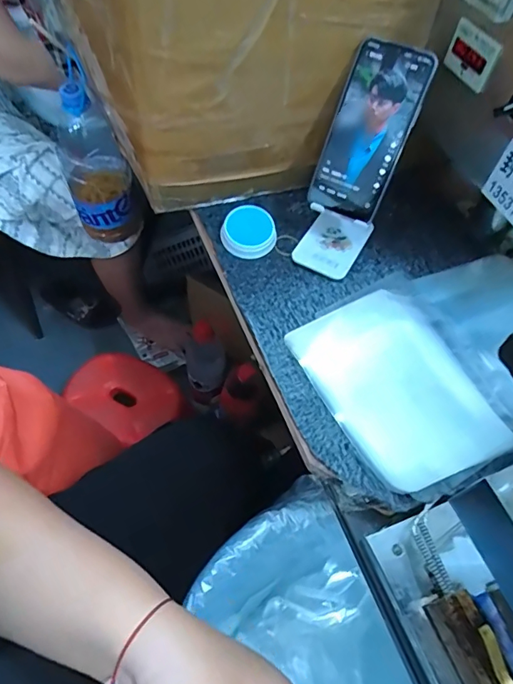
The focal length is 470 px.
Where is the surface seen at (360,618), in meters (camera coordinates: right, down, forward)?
(0.128, 0.342, 0.579)

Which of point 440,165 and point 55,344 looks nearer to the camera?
point 440,165

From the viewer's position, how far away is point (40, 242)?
0.96m

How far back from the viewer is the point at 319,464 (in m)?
0.41

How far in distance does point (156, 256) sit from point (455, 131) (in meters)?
0.79

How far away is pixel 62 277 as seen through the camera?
128.3 centimetres

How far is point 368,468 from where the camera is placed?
0.41 m

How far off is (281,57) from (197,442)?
42.3cm

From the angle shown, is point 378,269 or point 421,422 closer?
point 421,422

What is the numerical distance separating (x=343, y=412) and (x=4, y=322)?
1096 mm

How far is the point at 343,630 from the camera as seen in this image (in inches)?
22.45

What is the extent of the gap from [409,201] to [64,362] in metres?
1.01

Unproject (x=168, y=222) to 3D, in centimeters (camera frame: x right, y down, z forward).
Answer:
(-21.5, -29.2, 114.6)

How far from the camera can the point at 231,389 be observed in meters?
0.94

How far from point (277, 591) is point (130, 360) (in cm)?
64.0

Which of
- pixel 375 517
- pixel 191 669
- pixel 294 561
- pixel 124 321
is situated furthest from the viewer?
pixel 124 321

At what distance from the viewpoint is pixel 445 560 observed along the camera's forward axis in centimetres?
35.7

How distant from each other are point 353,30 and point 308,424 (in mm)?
380

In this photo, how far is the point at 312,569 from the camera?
0.60 metres

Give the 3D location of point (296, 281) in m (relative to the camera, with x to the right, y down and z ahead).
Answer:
(0.044, -0.068, 0.522)

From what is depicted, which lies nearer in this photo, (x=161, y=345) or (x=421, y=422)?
(x=421, y=422)

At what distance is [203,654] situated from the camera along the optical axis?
0.874ft

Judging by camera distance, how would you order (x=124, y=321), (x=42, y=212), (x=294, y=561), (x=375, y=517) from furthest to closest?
1. (x=124, y=321)
2. (x=42, y=212)
3. (x=294, y=561)
4. (x=375, y=517)
